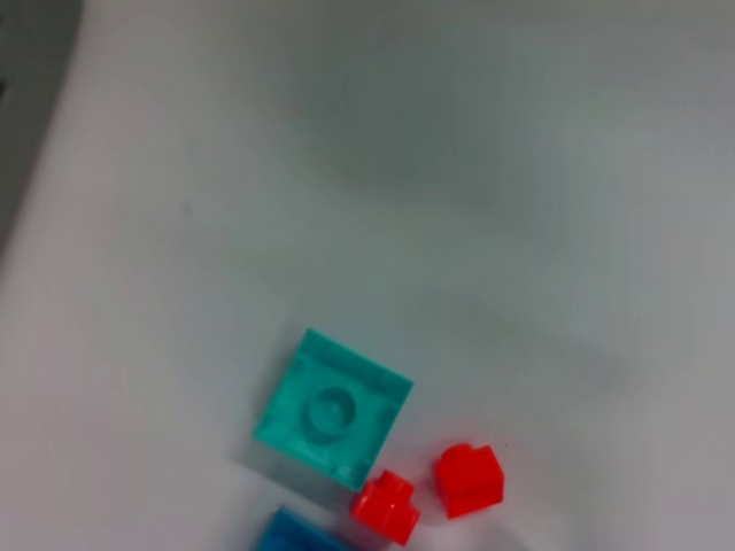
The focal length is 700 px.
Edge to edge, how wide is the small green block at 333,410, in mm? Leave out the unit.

31

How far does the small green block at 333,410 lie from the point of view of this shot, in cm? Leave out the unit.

18.8

